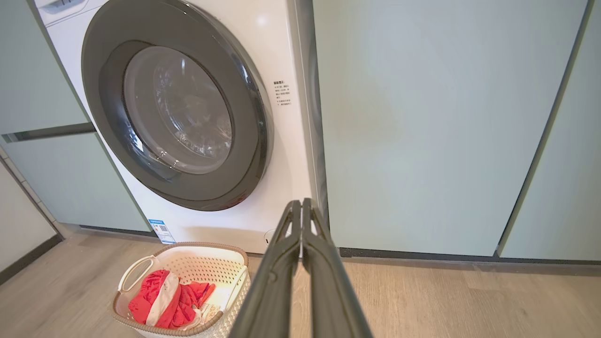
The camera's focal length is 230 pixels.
Camera-to-spot at (68, 100) range? Answer in millimetres. Roughly is fine.
Answer:
589
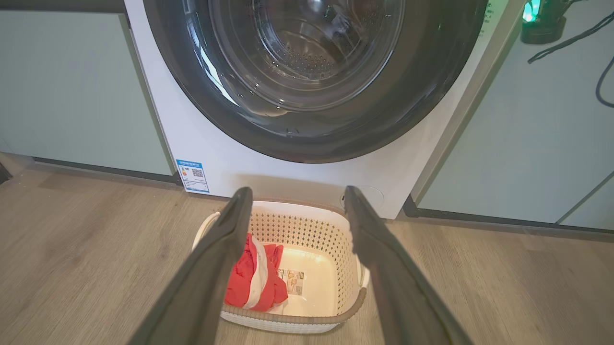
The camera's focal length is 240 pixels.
Camera-to-spot at (411, 35) range? Answer in millimetres. Roughly is fine.
Answer:
340
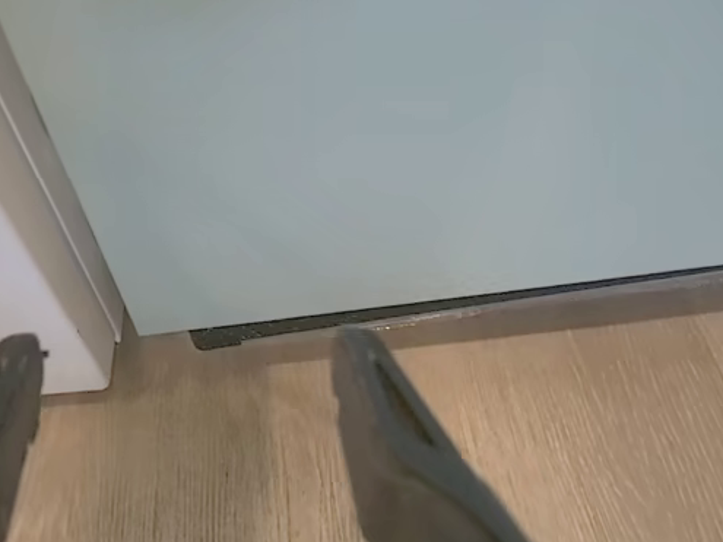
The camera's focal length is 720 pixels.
Camera-to-spot at (287, 443) range? Answer in millimetres. Roughly is fine.
Answer:
471
